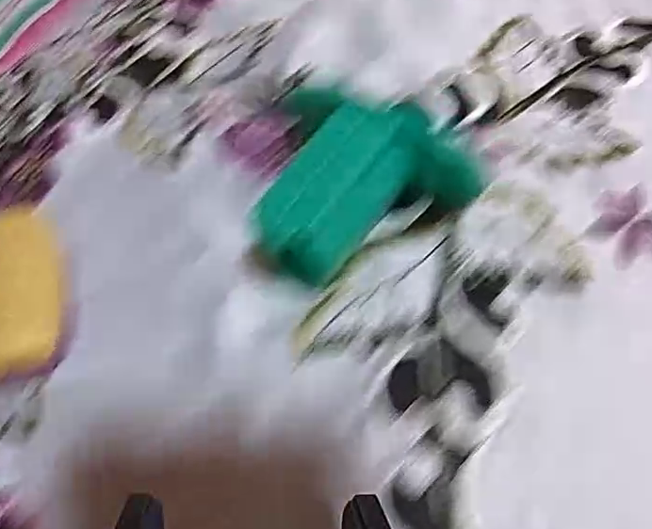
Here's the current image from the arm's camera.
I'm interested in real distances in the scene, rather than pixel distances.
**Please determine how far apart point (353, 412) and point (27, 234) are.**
5.4 in

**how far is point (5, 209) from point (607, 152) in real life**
10.2 in

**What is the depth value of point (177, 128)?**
9.5 in

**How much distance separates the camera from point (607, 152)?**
7.6 in

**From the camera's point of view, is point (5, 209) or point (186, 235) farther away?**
point (5, 209)

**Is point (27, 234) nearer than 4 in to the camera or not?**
no

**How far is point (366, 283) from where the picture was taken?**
7.2 in

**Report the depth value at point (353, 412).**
6.3 in

